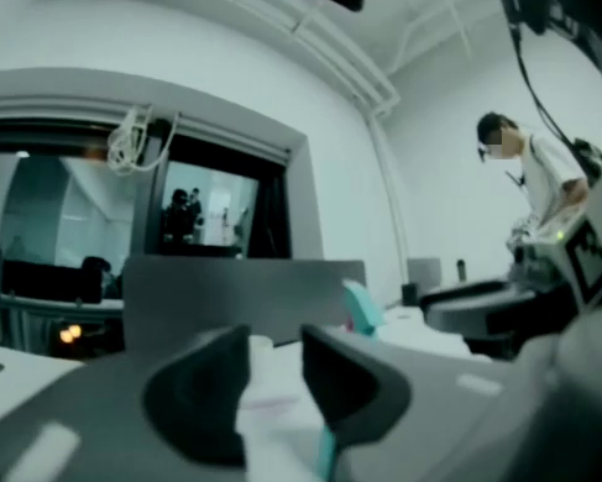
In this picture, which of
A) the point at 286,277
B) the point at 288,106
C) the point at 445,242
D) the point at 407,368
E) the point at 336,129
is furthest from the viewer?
the point at 445,242

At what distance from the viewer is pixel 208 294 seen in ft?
1.265

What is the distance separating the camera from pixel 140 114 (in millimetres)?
551

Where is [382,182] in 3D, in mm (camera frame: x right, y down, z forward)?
(782, -548, 1689)

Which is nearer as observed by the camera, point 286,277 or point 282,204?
point 286,277

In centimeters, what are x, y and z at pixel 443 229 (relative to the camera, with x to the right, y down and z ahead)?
(133.6, -10.0, 157.4)

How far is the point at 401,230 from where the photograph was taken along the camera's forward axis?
1.611 meters

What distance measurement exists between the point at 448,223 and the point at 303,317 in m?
1.734

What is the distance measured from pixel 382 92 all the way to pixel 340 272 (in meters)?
2.421

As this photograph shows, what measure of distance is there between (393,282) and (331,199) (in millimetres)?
867

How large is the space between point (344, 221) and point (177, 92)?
107.1 cm

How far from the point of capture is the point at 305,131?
3.393ft

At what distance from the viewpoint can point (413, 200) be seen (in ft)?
5.856

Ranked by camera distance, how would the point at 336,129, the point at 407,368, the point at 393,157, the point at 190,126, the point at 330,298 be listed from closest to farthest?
1. the point at 407,368
2. the point at 330,298
3. the point at 190,126
4. the point at 336,129
5. the point at 393,157

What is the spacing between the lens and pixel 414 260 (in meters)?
1.082

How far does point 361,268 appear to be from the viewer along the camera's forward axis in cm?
74.2

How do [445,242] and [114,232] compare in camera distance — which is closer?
[114,232]

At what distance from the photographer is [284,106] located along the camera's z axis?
38.07 inches

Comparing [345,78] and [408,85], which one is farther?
[408,85]

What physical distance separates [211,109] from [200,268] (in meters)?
0.794

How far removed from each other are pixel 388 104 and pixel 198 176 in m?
2.081

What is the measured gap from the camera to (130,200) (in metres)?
0.623

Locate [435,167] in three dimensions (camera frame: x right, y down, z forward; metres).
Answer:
(1.343, -0.702, 1.601)
